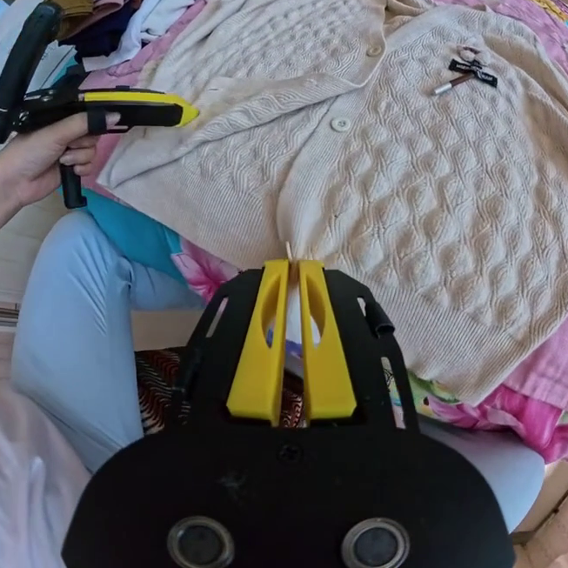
[request] What depth does the camera see the point at (138, 153) at? (Unit: inches) Answer in a sentence.
[reply] The point at (138, 153) sits about 8.9 in away.
[request] What depth does the camera see the point at (474, 243) at? (Unit: inches) Answer in a sentence.
[reply] The point at (474, 243) sits about 5.4 in away.
[request] What depth does the camera see the point at (320, 229) at? (Unit: inches) Answer in a sentence.
[reply] The point at (320, 229) sits about 6.7 in away.
[request] What depth does the camera see the point at (491, 370) at? (Unit: inches) Answer in a sentence.
[reply] The point at (491, 370) sits about 5.5 in away.
[request] What depth does the camera see the point at (366, 231) at? (Unit: inches) Answer in a sentence.
[reply] The point at (366, 231) sits about 6.4 in away.
[request] What depth does the camera see the point at (417, 464) at? (Unit: inches) Answer in a sentence.
[reply] The point at (417, 464) sits about 1.6 in away.
